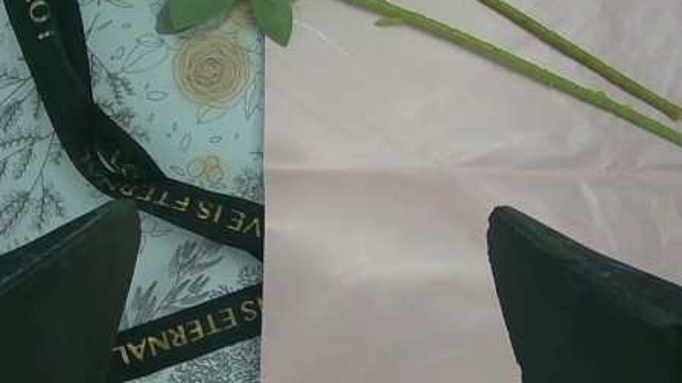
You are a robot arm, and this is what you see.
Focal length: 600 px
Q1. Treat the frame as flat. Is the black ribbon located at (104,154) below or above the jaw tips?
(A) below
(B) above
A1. B

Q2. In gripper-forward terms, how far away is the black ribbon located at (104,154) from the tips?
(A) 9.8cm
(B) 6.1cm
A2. A

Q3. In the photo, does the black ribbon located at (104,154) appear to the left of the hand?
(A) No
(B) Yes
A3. B

